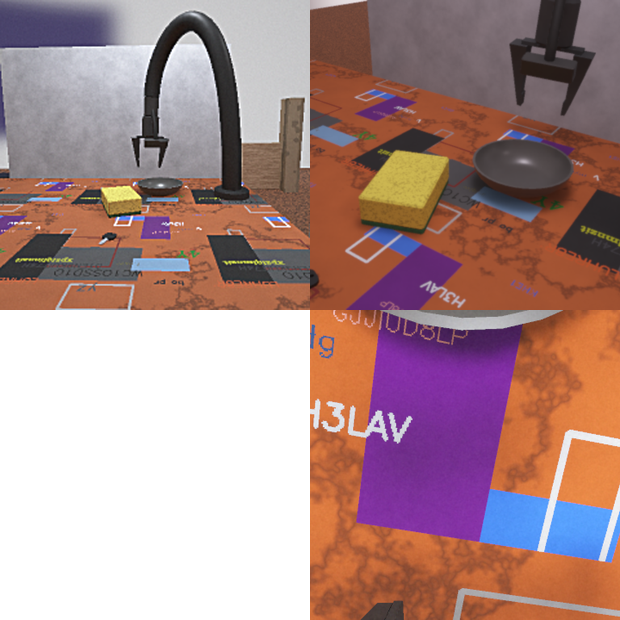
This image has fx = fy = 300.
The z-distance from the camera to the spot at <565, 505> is 12.2 centimeters.
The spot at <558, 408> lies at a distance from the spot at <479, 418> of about 3.1 centimeters.
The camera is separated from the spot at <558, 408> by 11.4 centimeters.
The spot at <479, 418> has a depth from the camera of 11.5 centimeters.
